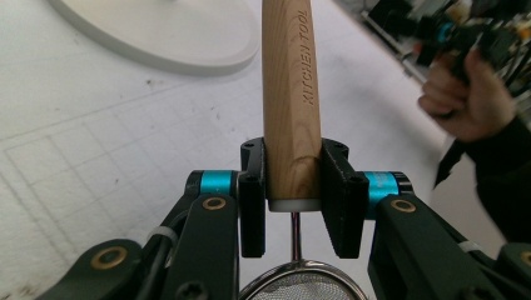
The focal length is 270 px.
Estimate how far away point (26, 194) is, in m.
0.135
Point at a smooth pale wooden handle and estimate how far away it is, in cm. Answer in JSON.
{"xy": [292, 121], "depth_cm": 8.5}
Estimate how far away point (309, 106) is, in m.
0.088
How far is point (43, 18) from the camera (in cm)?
19.8
